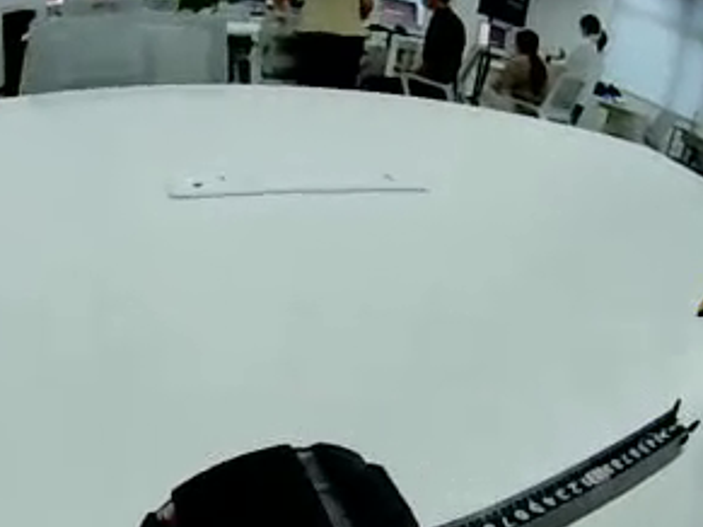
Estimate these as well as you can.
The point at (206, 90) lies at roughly 0.872 m from the camera.
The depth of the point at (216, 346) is 0.287 m.
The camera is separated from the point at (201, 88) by 0.893 m.
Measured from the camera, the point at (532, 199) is 0.606 m away.
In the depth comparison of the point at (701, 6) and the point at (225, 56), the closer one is the point at (225, 56).
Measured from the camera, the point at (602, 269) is 0.467 m away.
